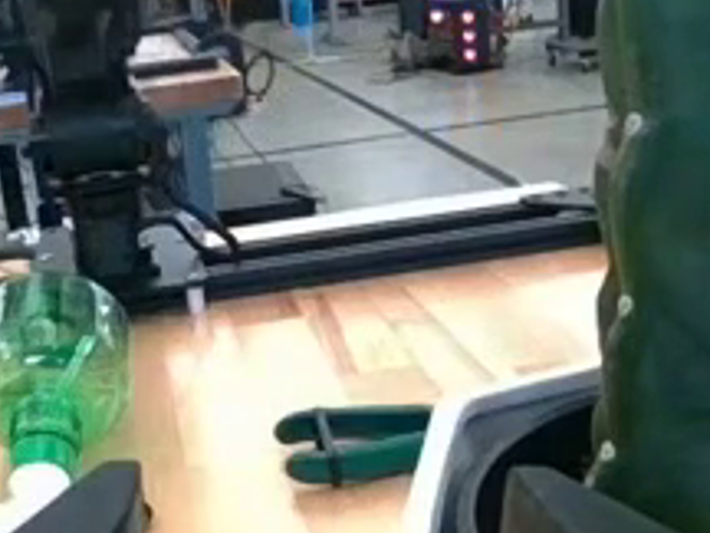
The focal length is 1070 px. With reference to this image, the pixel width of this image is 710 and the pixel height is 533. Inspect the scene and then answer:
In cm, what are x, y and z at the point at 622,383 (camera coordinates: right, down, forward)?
(4.6, 2.0, 19.1)

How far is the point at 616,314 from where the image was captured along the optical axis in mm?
189

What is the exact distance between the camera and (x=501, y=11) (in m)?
5.674

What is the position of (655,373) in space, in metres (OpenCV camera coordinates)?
(0.050, 0.018, 0.187)

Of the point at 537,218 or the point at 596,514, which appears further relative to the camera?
the point at 537,218

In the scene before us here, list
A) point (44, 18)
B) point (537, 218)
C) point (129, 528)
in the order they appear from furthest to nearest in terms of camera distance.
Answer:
point (537, 218) > point (44, 18) > point (129, 528)

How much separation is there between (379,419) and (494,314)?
184mm

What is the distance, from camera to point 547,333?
2.139 ft

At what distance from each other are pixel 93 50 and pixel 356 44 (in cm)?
511.7

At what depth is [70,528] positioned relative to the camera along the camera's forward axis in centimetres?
8.4

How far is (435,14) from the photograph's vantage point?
551.8 cm

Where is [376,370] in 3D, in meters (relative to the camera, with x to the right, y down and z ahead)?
(0.010, 0.060, 0.616)

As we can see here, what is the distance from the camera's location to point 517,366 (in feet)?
1.991

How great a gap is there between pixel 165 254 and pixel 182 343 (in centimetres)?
12.4

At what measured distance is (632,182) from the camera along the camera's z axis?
17.8 centimetres

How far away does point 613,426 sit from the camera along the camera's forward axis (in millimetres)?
196

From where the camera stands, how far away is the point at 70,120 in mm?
687

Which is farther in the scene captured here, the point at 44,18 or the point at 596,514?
the point at 44,18

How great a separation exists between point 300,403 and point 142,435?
3.46 inches

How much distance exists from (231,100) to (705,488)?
190.0 cm

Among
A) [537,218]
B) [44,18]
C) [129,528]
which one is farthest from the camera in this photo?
[537,218]

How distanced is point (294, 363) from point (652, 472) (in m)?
0.450
